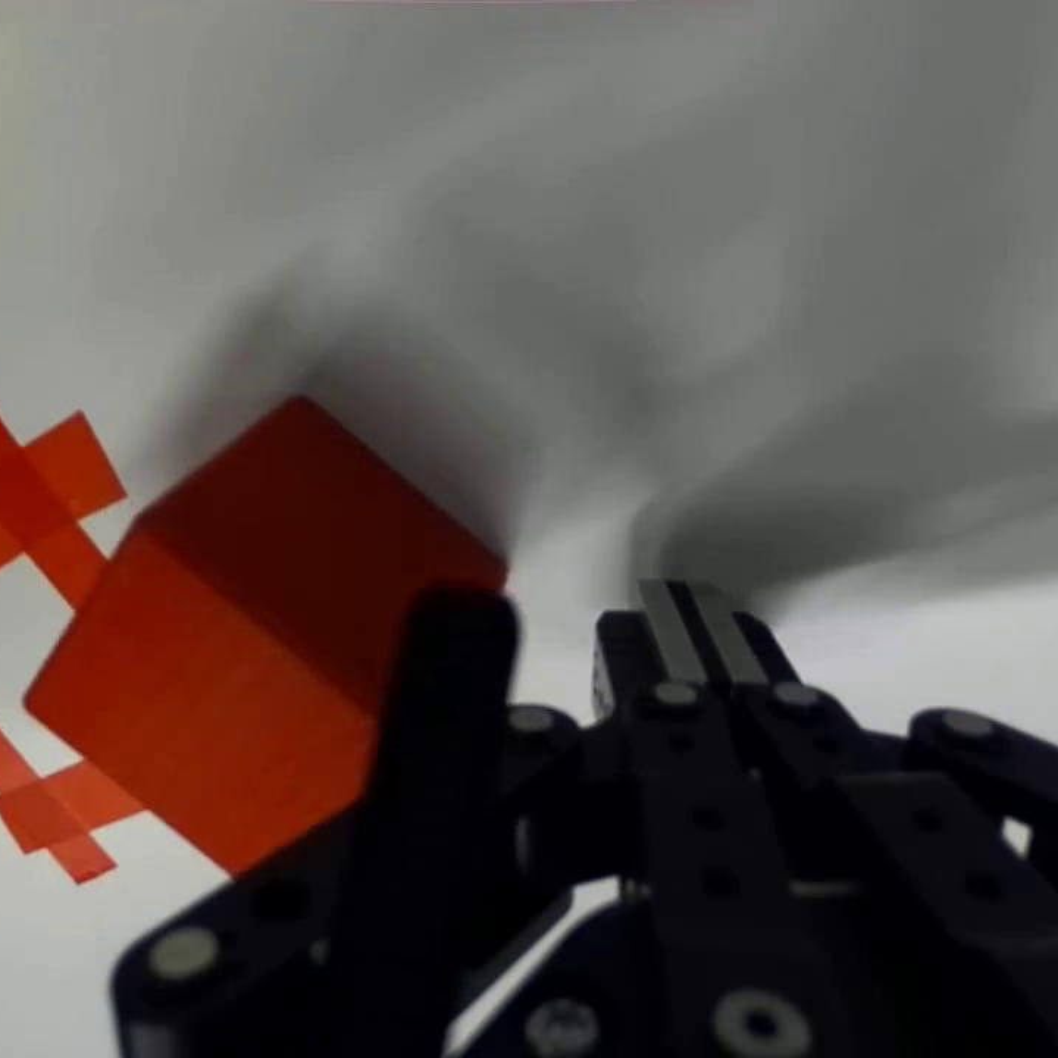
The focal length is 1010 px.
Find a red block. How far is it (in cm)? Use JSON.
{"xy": [218, 670], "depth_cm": 14.3}
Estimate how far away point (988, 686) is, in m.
0.16
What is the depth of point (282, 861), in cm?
9.9
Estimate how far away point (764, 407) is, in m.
0.15
